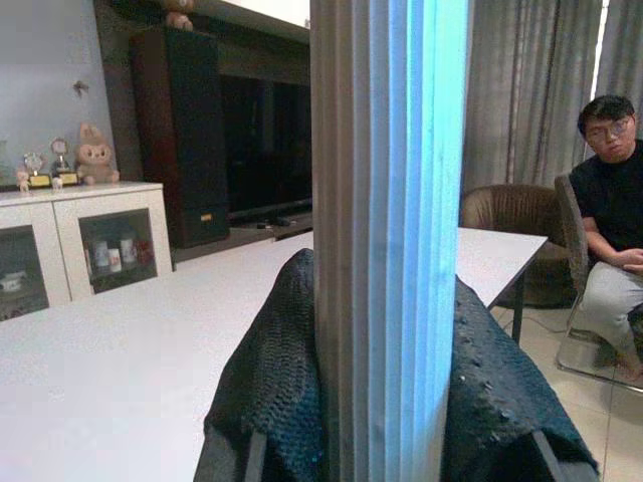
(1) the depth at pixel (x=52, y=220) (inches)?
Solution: ~44 in.
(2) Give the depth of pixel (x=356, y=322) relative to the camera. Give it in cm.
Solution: ~6 cm.
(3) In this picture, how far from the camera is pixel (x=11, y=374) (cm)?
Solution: ~57 cm.
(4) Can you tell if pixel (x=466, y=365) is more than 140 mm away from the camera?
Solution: No.
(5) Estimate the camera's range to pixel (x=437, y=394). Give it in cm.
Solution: ~6 cm.
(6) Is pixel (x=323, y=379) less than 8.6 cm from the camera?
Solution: Yes.
